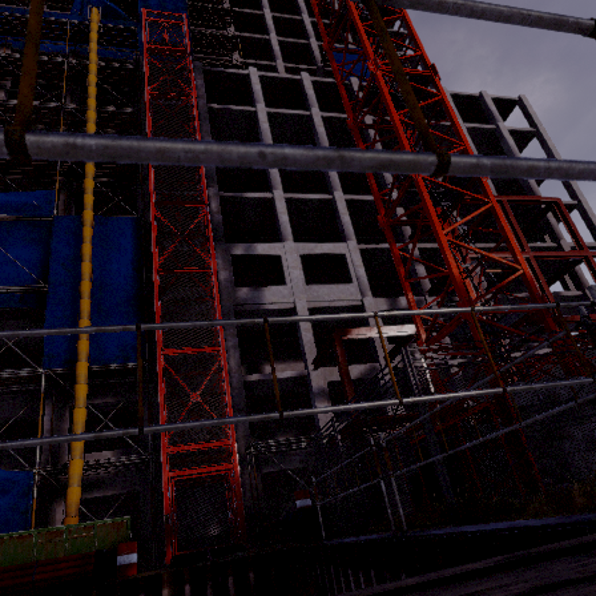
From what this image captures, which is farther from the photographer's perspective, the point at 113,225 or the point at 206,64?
the point at 206,64

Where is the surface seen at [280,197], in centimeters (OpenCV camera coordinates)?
(-112, -604, 2719)

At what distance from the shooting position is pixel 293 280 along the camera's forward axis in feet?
79.1

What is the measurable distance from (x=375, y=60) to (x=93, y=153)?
58.3 feet

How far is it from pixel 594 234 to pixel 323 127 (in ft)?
71.1

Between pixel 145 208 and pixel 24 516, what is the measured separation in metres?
16.5

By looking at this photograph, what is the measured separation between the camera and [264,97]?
3535cm

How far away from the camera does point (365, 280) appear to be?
82.8ft

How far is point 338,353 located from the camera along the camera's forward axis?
17.8 metres

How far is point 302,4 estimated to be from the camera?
157 ft

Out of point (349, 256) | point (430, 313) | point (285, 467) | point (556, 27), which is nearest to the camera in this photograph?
point (556, 27)

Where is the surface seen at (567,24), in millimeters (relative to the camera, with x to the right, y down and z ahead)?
(654, -654, 1126)

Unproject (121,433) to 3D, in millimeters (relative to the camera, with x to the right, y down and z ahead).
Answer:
(-746, 576, 1737)

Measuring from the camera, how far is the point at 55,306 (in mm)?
18420

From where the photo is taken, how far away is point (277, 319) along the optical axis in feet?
7.20

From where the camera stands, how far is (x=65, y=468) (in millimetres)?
15587

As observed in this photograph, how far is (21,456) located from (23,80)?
24885 mm

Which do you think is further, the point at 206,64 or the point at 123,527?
the point at 206,64

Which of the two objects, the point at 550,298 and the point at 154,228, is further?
the point at 550,298

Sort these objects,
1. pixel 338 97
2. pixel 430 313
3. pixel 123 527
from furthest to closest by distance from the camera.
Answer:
pixel 338 97 → pixel 123 527 → pixel 430 313

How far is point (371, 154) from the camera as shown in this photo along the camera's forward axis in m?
0.69

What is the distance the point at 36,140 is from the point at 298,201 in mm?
28307

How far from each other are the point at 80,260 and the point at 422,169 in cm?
2181
